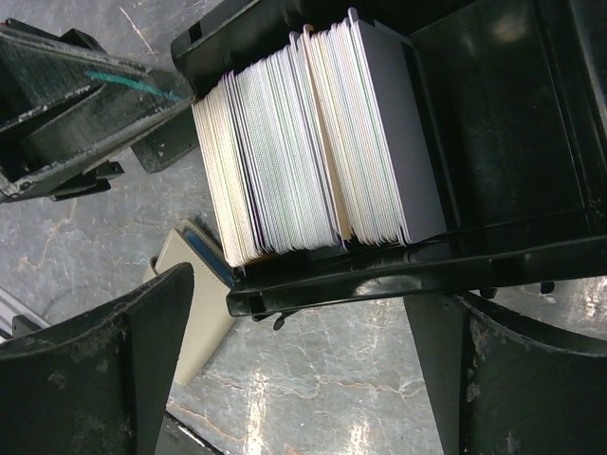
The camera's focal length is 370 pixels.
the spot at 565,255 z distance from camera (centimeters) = 9.4
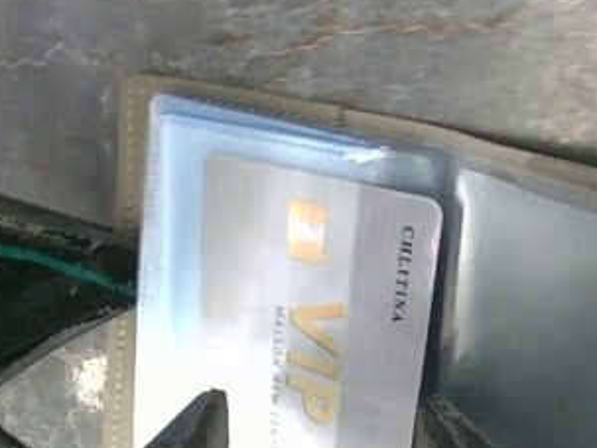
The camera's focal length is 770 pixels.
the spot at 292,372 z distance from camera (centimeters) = 15.8
